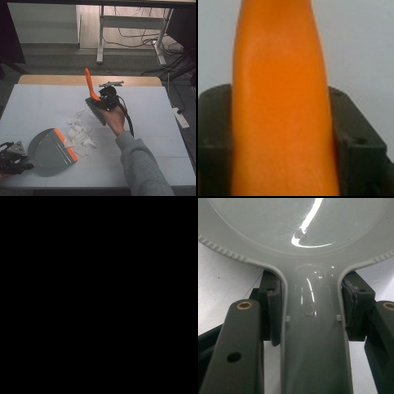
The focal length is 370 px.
Q1. Depth comparison between the spot at pixel (393, 69) and the spot at pixel (332, 143): which is farther?
A1. the spot at pixel (393, 69)

Q2. Give me the direct distance from the orange brush handle at (284, 146) to the spot at pixel (393, 69). Give it in mm.
A2. 170 mm

Q3. From the camera, how far is the orange brush handle at (284, 146) (mm)?
A3. 82 mm

